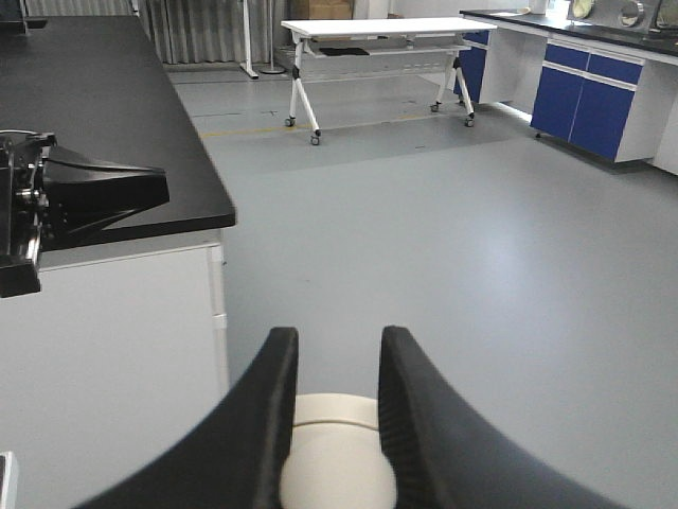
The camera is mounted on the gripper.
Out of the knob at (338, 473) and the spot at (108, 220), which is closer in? the knob at (338, 473)
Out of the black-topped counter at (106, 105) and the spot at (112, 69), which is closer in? the black-topped counter at (106, 105)
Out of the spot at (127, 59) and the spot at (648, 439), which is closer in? the spot at (648, 439)
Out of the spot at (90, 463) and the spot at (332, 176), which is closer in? the spot at (90, 463)
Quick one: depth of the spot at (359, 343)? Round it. 1.8 m
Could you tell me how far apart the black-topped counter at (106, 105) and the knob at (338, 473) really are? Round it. 1.5 m
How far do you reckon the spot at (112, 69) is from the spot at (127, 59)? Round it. 0.2 m
